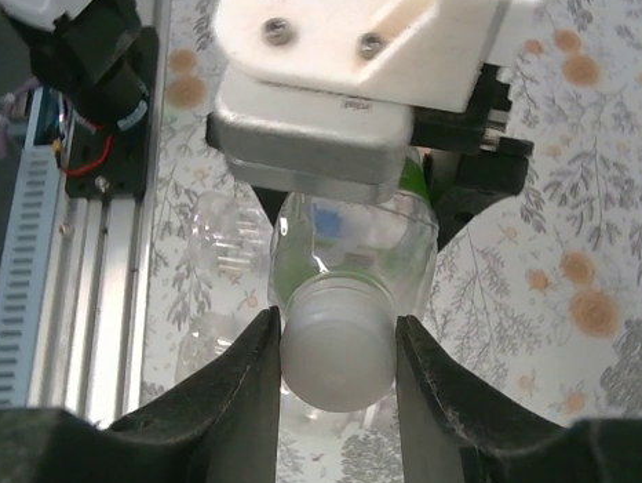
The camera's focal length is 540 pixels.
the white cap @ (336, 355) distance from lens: 14.1cm
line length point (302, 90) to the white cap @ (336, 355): 6.8cm
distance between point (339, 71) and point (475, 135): 3.1cm
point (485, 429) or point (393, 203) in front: Point (485, 429)
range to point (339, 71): 11.0cm
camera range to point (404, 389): 12.9cm
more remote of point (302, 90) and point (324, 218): Point (324, 218)
